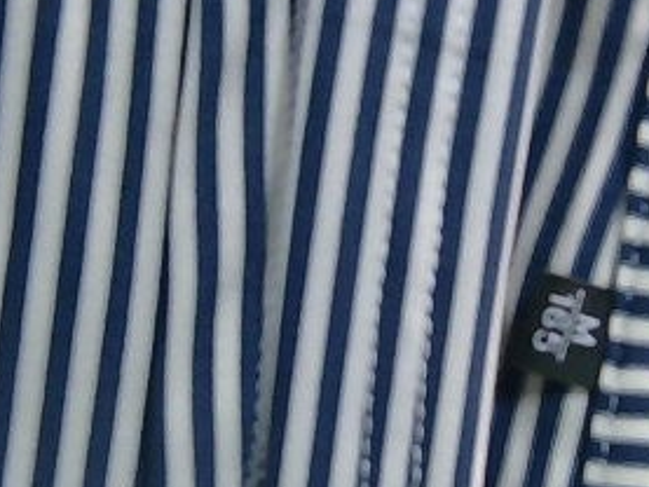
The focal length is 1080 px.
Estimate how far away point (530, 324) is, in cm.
14.7
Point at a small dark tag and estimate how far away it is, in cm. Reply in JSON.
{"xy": [561, 328], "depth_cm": 14.8}
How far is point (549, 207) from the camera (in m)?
0.149
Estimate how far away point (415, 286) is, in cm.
13.1
